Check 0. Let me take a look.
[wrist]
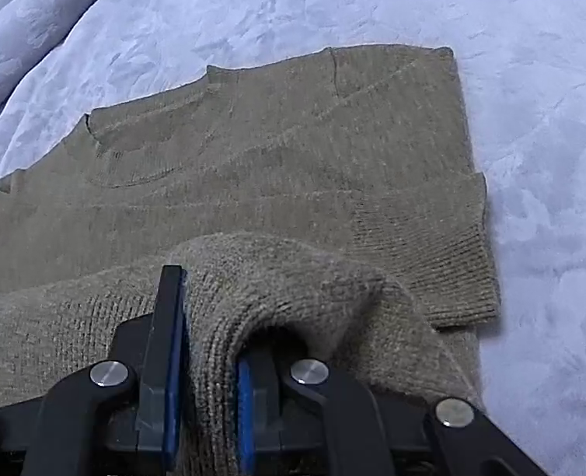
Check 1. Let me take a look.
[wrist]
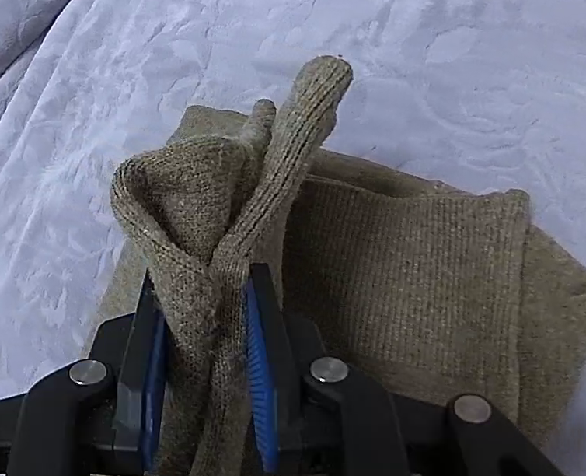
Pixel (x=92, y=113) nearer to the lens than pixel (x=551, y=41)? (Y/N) N
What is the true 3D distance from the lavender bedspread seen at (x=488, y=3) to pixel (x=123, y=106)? roughly 25.9cm
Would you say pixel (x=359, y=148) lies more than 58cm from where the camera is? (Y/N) N
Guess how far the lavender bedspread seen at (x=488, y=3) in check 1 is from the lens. roughly 20.7cm
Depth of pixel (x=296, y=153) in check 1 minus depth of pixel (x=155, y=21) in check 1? roughly -19.2cm
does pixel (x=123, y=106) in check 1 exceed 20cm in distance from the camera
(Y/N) Y
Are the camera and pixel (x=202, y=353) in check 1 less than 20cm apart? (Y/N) Y
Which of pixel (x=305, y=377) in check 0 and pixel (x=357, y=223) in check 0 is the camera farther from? pixel (x=357, y=223) in check 0
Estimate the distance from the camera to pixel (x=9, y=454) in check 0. roughly 6.2cm
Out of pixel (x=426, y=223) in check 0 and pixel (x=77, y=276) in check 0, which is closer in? pixel (x=426, y=223) in check 0
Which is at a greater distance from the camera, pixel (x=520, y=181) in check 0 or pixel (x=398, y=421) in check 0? pixel (x=520, y=181) in check 0
